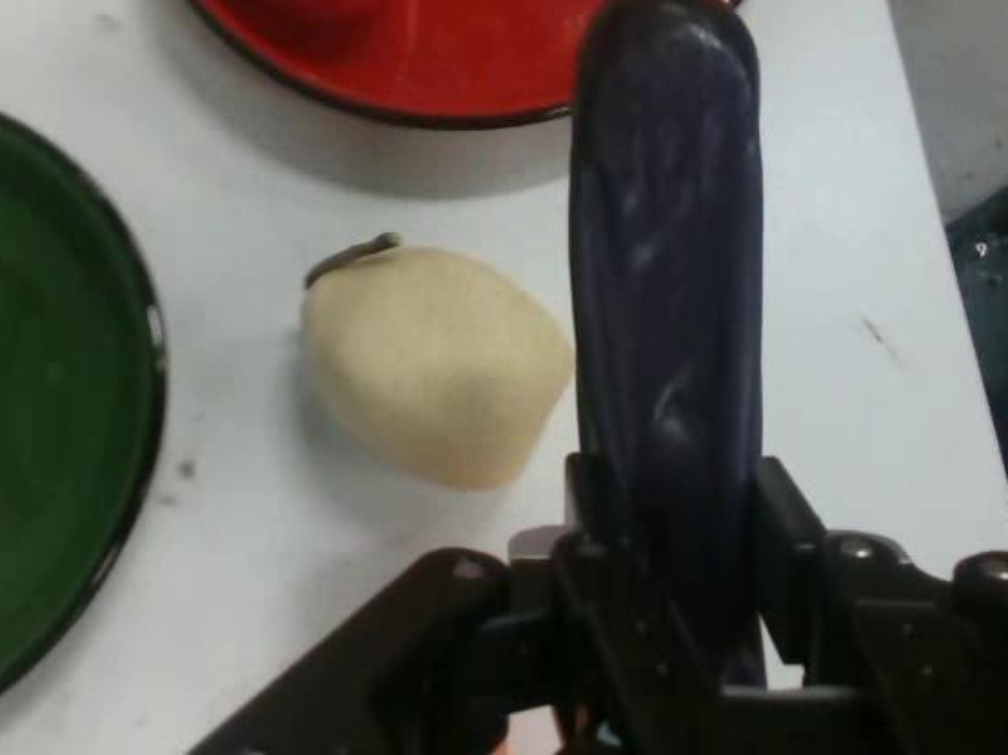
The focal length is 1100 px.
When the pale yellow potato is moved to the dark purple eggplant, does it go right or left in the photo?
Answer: right
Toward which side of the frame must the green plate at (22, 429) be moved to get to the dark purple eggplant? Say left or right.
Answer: right
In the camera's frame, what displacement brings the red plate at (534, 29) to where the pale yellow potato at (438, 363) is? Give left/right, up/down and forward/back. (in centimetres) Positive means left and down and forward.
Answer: (+3.1, +12.2, -9.1)
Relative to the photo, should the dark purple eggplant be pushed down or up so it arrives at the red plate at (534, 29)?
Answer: up
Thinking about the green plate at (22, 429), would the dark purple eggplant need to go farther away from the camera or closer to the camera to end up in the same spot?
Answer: farther
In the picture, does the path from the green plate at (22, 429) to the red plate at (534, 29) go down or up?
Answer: up
